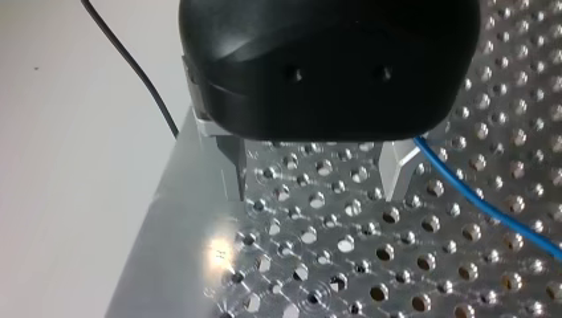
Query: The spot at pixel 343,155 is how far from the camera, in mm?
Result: 233 millimeters.
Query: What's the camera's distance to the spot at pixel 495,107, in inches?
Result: 9 inches.
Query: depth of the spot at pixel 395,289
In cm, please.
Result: 20 centimeters.
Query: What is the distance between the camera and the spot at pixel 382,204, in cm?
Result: 22 centimeters.
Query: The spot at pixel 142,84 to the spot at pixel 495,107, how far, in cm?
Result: 24 centimeters.
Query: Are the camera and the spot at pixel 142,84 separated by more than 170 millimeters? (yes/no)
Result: Yes.
